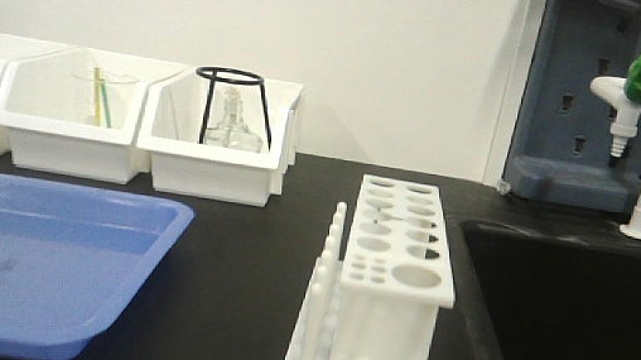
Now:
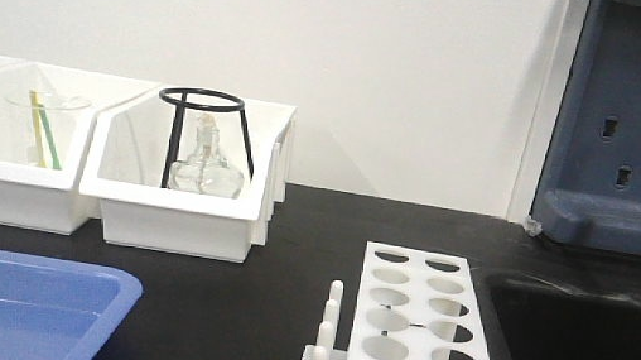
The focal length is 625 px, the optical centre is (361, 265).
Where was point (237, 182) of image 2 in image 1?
[257, 145]
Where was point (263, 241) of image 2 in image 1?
[279, 192]
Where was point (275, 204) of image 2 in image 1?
[288, 165]
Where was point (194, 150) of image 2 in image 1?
[223, 118]
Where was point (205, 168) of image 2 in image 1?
[231, 133]
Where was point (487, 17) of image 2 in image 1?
[464, 10]
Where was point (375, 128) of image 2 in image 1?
[370, 104]
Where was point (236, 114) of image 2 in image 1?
[257, 88]
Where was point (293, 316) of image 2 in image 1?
[306, 242]
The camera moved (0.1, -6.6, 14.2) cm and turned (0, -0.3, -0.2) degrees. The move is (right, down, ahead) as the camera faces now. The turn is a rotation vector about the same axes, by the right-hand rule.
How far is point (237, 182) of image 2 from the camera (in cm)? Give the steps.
Match in image 1: (257, 145)
Lens distortion: small
With the camera's turn undone = (257, 145) rotated by (0, 0.3, 0.2) degrees = (261, 145)
Shift in y = 145 - 182 = -37 px
Pixels from centre = 145 - 265 = -120 px
Depth = (focal length × move down - pixels from centre × move ahead) / shift = (625 × (-6.6) - (-120) × 14.2) / (-37) = (-4125 - (-1704)) / (-37) = -2421 / (-37) = 65.4 cm
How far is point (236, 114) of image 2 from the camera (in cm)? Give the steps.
Match in image 1: (257, 88)
Lens distortion: small
With the camera's turn undone = (257, 88) rotated by (0, 0.3, 0.2) degrees = (261, 88)
Shift in y = 88 - 114 = -26 px
Pixels from centre = 88 - 265 = -177 px
Depth = (focal length × move down - pixels from centre × move ahead) / shift = (625 × (-6.6) - (-177) × 14.2) / (-26) = (-4125 - (-2513.4)) / (-26) = -1611.6 / (-26) = 62.0 cm
